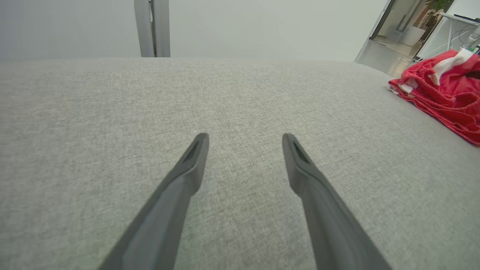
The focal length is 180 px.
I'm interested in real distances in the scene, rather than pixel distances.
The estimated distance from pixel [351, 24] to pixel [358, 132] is 85.5 centimetres.
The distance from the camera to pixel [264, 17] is 58.8 centimetres.
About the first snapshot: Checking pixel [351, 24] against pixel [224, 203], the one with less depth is pixel [224, 203].
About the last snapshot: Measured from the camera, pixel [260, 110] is 17.7 centimetres away.
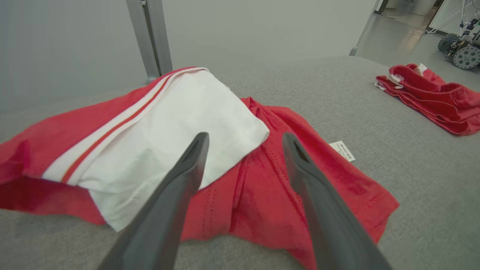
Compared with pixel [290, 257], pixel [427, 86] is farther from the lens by 16.5 centimetres.
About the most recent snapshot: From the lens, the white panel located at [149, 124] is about 13.5 centimetres away.
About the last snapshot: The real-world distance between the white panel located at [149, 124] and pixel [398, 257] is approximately 22.0 centimetres.
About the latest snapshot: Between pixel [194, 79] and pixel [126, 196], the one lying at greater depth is pixel [194, 79].
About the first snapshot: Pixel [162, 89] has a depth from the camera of 17.6 centimetres.
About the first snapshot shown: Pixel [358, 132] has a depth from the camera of 18.4 centimetres.
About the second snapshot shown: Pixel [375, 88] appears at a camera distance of 33.6 centimetres.
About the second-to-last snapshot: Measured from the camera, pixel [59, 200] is 8.5 centimetres away.
